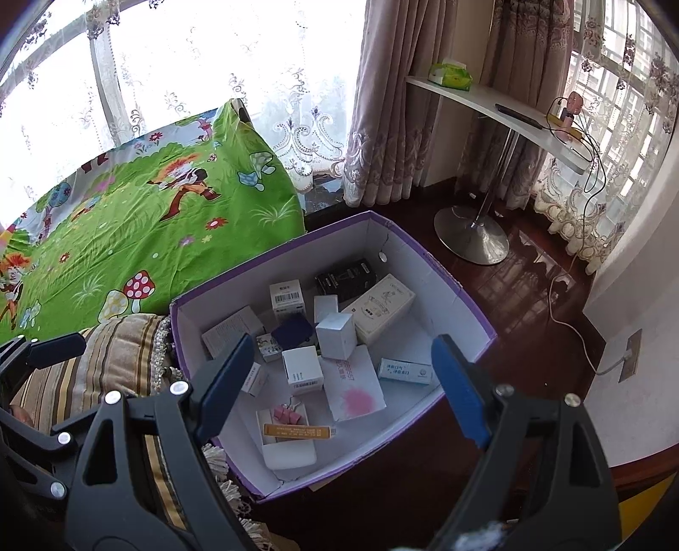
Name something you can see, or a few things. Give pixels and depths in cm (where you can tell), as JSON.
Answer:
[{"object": "slim orange box", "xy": [297, 431], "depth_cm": 24.0}, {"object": "teal-and-white box", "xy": [403, 371], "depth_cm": 31.6}, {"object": "green cartoon sheet", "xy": [149, 212], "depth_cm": 38.1}, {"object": "white cube box", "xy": [335, 335], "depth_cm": 28.7}, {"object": "wall socket", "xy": [630, 354]}, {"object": "striped cushion", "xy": [106, 352]}]

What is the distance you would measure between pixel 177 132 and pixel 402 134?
819mm

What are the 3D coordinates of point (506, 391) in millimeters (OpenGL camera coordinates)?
(54, -42, -66)

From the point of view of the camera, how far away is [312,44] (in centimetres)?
66.2

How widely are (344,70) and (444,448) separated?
1.387m

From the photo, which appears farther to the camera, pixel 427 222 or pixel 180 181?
pixel 427 222

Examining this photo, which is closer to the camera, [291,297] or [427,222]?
[291,297]

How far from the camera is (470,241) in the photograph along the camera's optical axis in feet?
3.873

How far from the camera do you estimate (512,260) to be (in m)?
1.198

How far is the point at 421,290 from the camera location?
0.349 m

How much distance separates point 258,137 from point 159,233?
0.776 feet

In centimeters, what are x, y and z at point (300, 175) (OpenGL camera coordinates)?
(-18.9, 38.3, -107.9)

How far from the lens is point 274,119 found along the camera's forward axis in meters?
0.837

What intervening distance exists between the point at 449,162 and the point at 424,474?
1484 mm

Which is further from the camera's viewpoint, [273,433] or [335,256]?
[335,256]

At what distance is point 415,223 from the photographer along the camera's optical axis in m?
1.274

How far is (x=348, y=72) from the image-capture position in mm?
798

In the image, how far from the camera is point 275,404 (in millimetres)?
290
